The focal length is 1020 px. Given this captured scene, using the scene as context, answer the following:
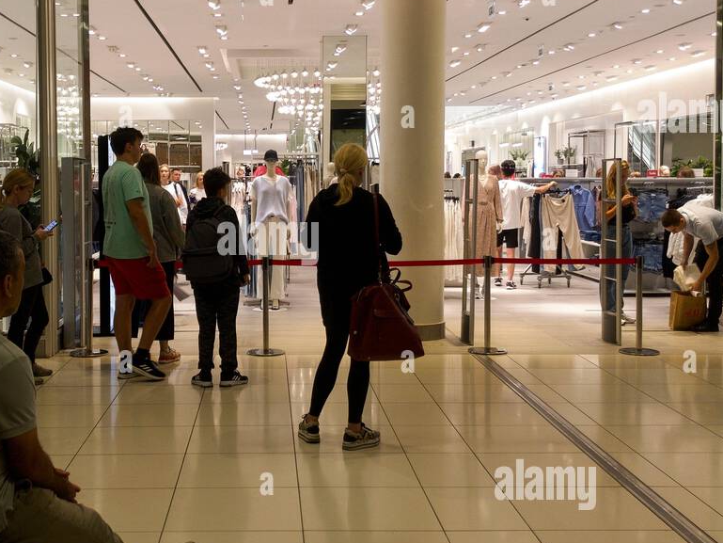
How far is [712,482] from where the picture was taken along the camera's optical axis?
4702 mm

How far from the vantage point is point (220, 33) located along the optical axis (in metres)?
15.3

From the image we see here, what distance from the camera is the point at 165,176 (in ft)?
42.8

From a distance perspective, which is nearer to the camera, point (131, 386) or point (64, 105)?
point (131, 386)

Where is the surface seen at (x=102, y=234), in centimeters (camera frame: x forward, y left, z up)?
(771, 198, 28)

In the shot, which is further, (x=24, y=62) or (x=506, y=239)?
(x=506, y=239)

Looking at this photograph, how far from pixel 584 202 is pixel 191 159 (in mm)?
8074

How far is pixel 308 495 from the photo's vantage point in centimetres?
436

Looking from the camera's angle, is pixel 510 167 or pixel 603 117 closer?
pixel 510 167

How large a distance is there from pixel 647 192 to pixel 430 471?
922 cm

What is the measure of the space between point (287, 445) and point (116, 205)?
2.35 meters

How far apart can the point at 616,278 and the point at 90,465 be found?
17.2 feet

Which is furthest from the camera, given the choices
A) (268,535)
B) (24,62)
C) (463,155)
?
(463,155)

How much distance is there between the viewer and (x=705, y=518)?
4.19 meters

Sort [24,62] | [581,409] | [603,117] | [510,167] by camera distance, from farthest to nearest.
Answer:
[603,117] → [510,167] → [24,62] → [581,409]

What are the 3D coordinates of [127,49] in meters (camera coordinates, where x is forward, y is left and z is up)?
(16.85, 3.91, 3.71)

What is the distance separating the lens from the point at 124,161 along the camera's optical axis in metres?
6.76

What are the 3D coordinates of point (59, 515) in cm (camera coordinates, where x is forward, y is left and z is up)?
(265, 80, -65)

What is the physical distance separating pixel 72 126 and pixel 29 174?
155cm

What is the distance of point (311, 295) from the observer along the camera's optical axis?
13048 mm

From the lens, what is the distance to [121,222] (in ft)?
22.0

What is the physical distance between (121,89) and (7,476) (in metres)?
22.8

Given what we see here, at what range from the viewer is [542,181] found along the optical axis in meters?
15.4
